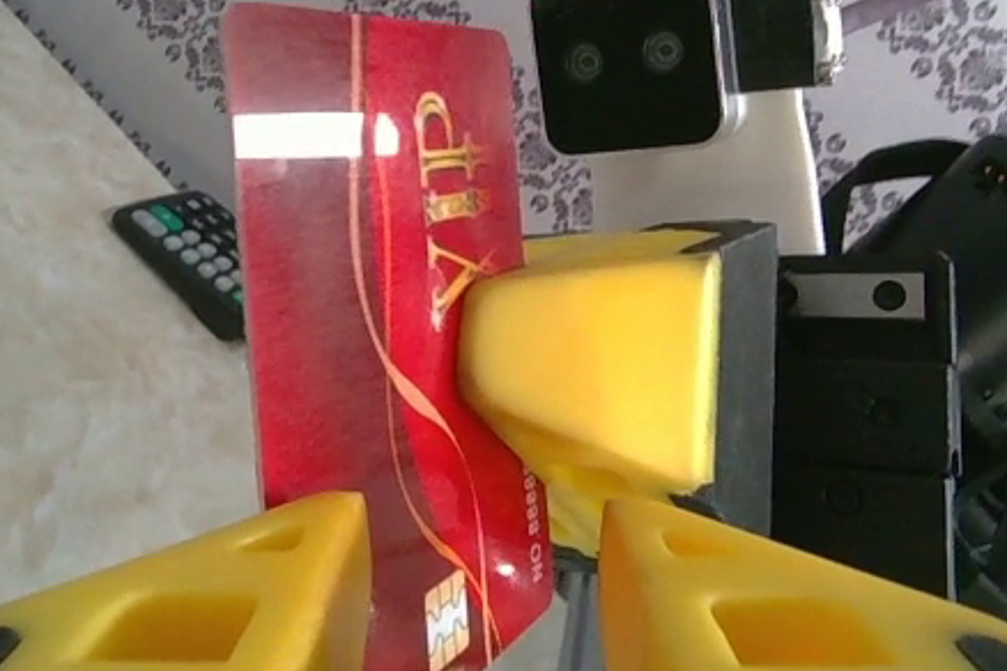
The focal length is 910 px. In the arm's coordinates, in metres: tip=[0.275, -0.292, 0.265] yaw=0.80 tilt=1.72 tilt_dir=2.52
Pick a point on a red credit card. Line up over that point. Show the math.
Red credit card: at (359, 345)
Going straight down, the gripper lands: below the picture
Offset right in the picture ≈ -0.022 m
Offset up in the picture ≈ 0.010 m
Picture right, in the arm's axes = (cos(yaw), sin(yaw)) = (cos(0.80), sin(0.80)) = (0.697, 0.717)
Picture up, in the arm's axes = (-sin(yaw), cos(yaw)) = (-0.717, 0.697)
Move = offset right × picture right + offset up × picture up = -0.022 × (0.697, 0.717) + 0.010 × (-0.717, 0.697) = (-0.023, -0.009) m
New position = tip + move = (0.275, -0.292) + (-0.023, -0.009) = (0.252, -0.301) m
Distance to move = √((-0.023)² + (-0.009)²) = 0.025 m
Lined up before the move (within 0.02 m)? 0.025 ≥ 0.02, so no
